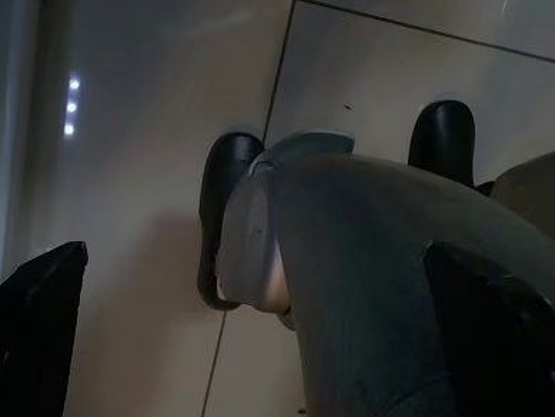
depth excess of pixel 358,206 over pixel 56,384: 9.9 centimetres.
camera range to pixel 273,179: 30.9 centimetres.
pixel 452,74–pixel 438,396 distance: 56.9 centimetres.
